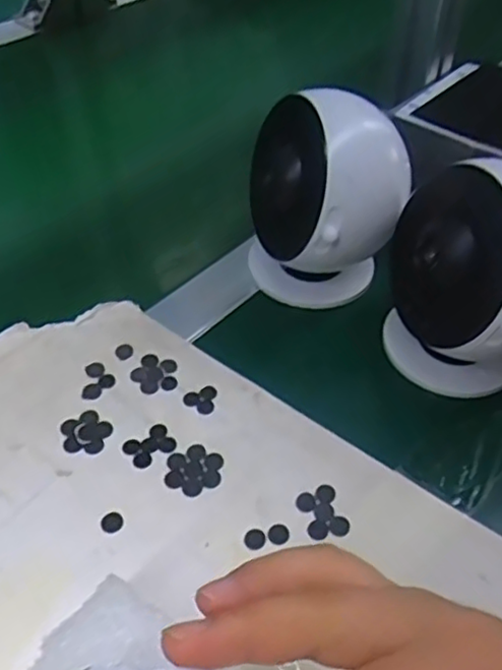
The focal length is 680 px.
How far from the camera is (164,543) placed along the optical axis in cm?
32.8

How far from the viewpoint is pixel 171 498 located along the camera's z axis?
0.344 m

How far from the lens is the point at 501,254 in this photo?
32.8cm

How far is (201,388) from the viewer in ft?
1.288

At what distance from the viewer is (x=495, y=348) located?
0.344 meters

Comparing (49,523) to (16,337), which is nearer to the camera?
(49,523)

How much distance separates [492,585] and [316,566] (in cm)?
15.1

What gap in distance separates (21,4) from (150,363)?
21.97 inches

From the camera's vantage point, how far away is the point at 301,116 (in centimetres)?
39.5

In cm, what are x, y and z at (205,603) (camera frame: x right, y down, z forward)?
(-1.2, 7.5, 19.1)

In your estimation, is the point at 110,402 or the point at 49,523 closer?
the point at 49,523

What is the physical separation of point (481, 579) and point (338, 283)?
0.689ft

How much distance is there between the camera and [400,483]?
13.84 inches

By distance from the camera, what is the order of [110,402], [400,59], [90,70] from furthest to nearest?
[90,70]
[400,59]
[110,402]

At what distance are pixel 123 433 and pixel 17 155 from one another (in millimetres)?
1016

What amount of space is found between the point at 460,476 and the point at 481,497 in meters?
0.015

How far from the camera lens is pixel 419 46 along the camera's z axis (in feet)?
1.661

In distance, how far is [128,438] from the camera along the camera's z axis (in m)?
0.370

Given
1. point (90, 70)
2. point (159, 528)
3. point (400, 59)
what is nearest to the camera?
point (159, 528)

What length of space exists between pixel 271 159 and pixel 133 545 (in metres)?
0.241

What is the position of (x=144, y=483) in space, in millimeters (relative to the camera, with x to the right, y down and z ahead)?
(-54, 76, 350)

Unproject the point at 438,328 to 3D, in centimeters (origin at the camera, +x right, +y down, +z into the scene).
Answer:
(10.1, -0.3, 36.0)

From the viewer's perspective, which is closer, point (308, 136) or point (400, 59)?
point (308, 136)
